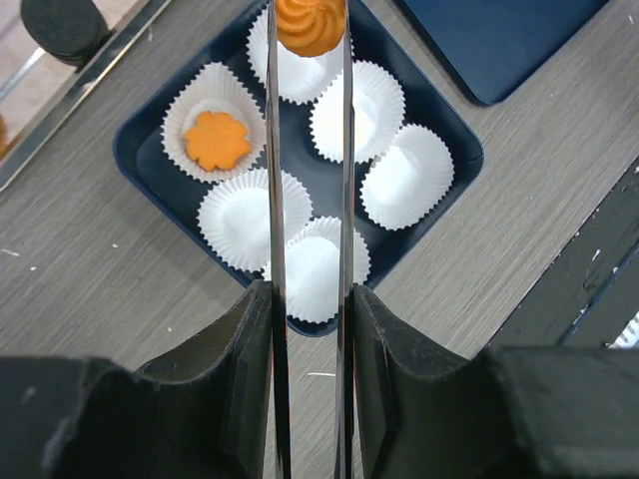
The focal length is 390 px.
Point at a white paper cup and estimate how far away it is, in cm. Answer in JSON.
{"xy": [216, 90], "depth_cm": 26.8}
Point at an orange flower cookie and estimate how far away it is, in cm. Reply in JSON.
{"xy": [216, 144], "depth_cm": 27.5}
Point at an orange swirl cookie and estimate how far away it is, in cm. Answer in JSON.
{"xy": [312, 25], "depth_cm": 15.5}
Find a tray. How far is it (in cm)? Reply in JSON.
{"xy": [143, 162], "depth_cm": 27.8}
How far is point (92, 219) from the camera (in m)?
0.276
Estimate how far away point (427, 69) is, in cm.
32.2
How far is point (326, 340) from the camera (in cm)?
31.8
